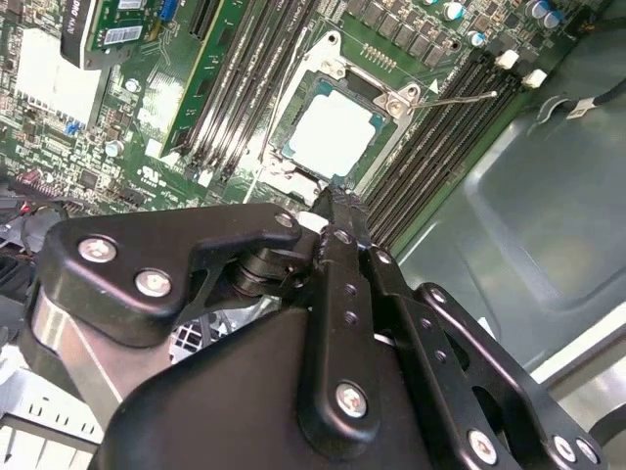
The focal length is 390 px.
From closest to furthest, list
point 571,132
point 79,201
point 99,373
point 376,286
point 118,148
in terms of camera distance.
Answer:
point 99,373, point 376,286, point 571,132, point 118,148, point 79,201

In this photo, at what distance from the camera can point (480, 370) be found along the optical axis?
0.333 feet

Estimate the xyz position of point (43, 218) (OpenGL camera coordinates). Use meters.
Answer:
(-0.198, 0.011, -0.284)

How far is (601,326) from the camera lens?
4.94 inches

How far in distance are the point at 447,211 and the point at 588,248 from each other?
110mm

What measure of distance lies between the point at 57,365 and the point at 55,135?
0.236m

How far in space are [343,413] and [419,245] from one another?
0.230m

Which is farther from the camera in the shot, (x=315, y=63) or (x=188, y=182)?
(x=188, y=182)

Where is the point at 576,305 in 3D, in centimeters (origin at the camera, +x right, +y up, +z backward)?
(9.9, -2.7, -14.3)

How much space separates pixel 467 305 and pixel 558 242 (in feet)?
0.180

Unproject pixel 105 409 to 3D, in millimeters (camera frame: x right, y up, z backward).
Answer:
(-32, -27, -60)

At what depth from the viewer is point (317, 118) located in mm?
234

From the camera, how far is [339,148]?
0.243 meters

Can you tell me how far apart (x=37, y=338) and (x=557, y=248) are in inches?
7.32

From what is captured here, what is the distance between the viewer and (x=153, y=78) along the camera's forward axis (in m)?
0.234

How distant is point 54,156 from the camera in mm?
262

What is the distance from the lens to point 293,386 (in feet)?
0.223

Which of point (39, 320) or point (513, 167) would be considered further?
point (513, 167)

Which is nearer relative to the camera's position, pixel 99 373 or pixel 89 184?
pixel 99 373

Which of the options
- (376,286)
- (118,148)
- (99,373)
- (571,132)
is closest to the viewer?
(99,373)

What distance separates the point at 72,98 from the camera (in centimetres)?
23.4

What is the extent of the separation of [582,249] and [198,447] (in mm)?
165

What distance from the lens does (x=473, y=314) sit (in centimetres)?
19.4
